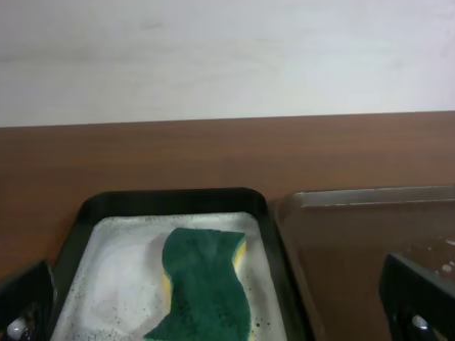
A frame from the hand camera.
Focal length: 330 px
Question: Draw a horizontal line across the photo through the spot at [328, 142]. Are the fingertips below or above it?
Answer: The fingertips appear below the spot at [328, 142] in the photo.

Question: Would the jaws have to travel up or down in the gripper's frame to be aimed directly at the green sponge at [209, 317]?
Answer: Shift down.

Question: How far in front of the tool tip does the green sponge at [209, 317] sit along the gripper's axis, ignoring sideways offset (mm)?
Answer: Something like 88 millimeters.

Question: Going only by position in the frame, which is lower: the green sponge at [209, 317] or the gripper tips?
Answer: In the frame, the green sponge at [209, 317] appears lower than the gripper tips.

